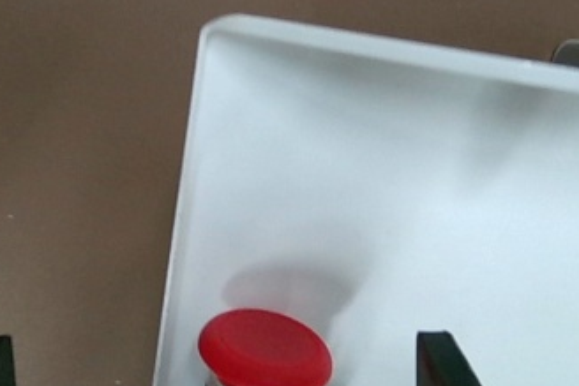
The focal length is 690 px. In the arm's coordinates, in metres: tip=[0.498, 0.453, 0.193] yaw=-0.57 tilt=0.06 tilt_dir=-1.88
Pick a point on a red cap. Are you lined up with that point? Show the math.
Red cap: pixel (265, 355)
Spot straight below the gripper: (220, 273)
Offset right in the image ≈ 0.012 m
Offset up in the image ≈ -0.016 m
Image right, in the arm's axes = (cos(yaw), sin(yaw)) = (cos(-0.57), sin(-0.57)) = (0.842, -0.540)
Image up, in the arm's axes = (-sin(yaw), cos(yaw)) = (0.540, 0.842)
Move = offset right * image right + offset up * image up = 0.012 * (0.842, -0.540) + (-0.016) * (0.540, 0.842) = (0.001, -0.020) m
Target = tip + move = (0.498, 0.453) + (0.001, -0.020) = (0.499, 0.433) m
Length of the move = sqrt(0.001^2 + (-0.020)^2) = 0.02002 m
Lined up (within 0.02 m)? 0.02002 >= 0.02, so no
